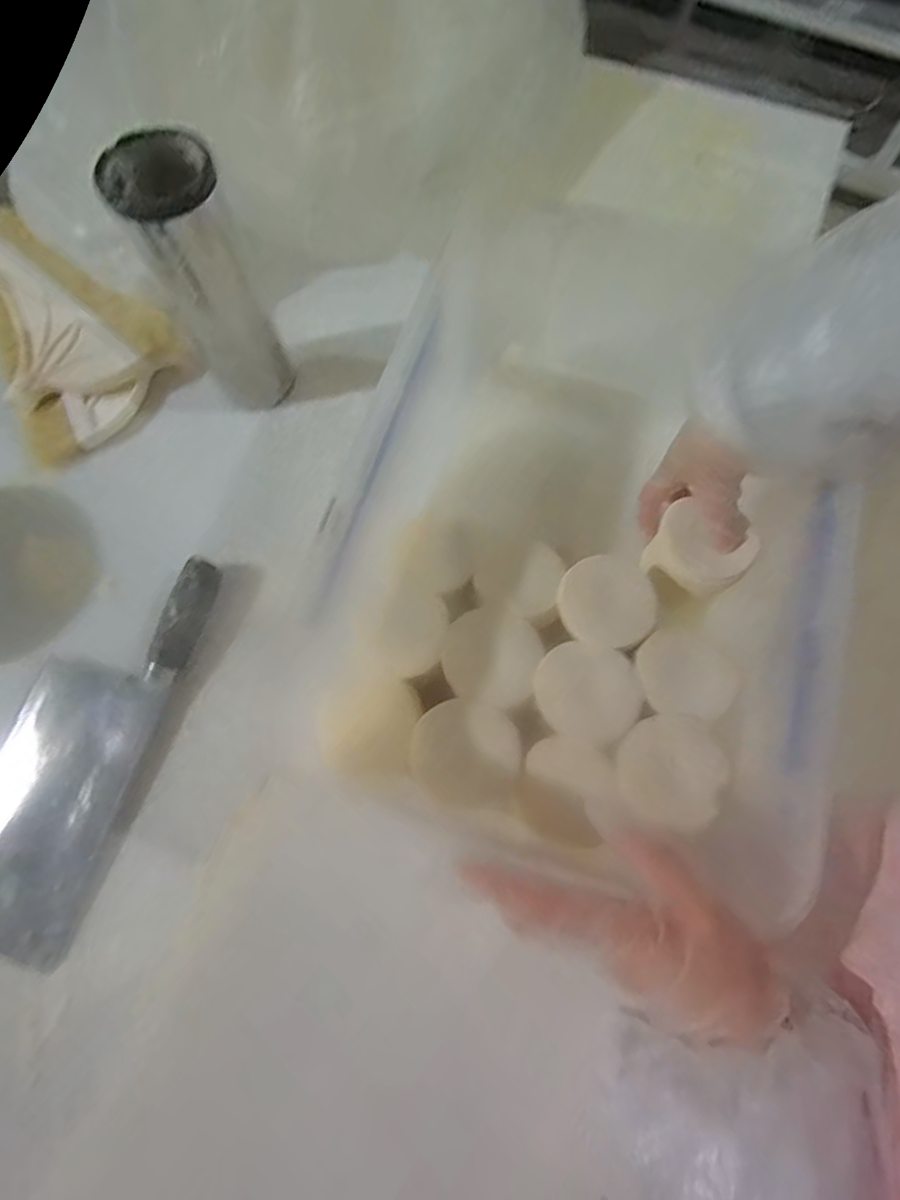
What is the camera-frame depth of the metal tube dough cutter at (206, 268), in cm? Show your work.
Opposite edges: (126, 133), (287, 396)
Actual size across the view ≈ 24.9 cm
Size in the image = √((287 − 126)² + (396 − 133)²) = 308 px
Focal length ≈ 550 px
Distance = focal length × actual size ÷ size in the image = 550 × 24.9 ÷ 308 = 44.5 cm
